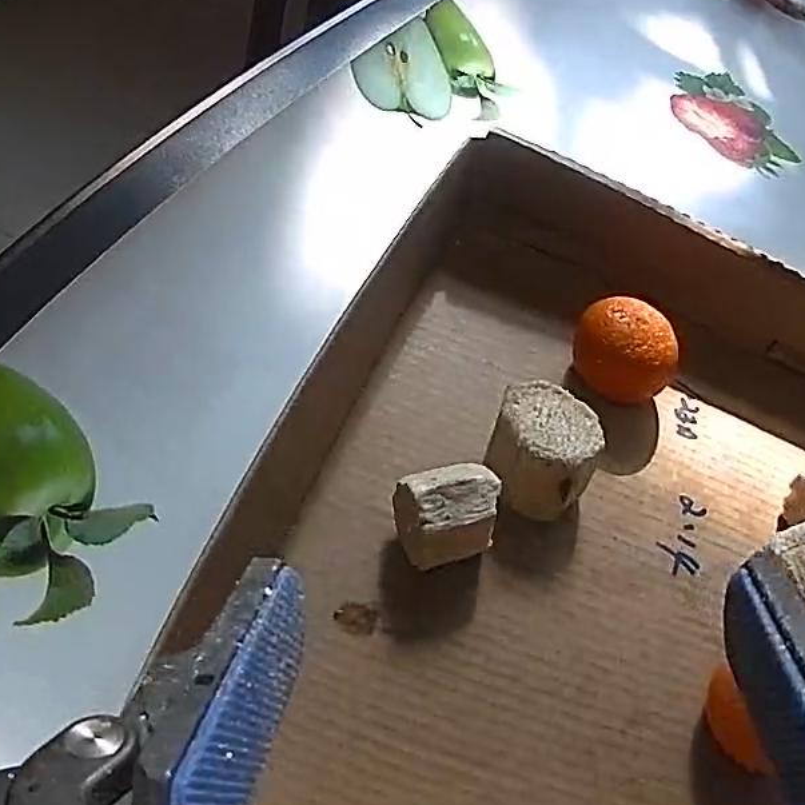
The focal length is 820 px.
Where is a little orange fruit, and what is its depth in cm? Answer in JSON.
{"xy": [626, 351], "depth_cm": 24.7}
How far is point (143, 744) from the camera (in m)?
0.074
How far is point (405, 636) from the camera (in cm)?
19.5
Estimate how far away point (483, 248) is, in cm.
28.8
